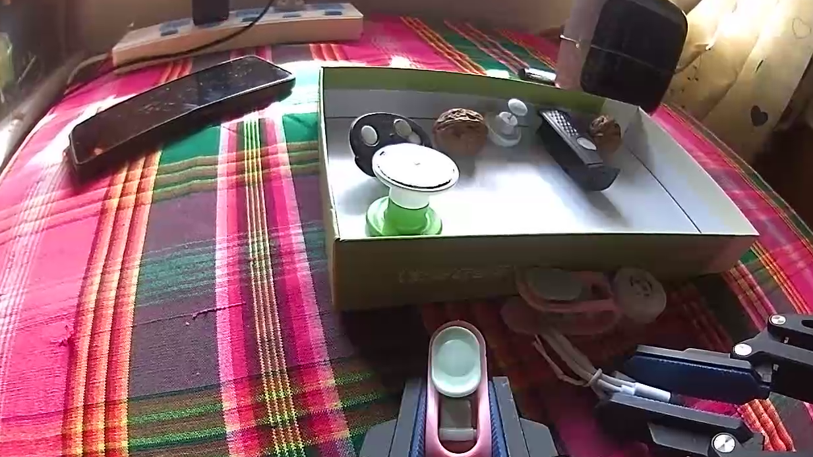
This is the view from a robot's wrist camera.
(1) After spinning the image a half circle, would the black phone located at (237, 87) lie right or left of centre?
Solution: right
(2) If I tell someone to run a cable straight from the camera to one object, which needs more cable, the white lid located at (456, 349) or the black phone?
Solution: the black phone
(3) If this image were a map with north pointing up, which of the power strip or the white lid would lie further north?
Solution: the power strip
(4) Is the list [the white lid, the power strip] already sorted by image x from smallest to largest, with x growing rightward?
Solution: no
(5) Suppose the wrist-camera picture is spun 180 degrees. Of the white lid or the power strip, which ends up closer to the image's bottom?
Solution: the power strip
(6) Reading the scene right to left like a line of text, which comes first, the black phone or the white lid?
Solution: the white lid
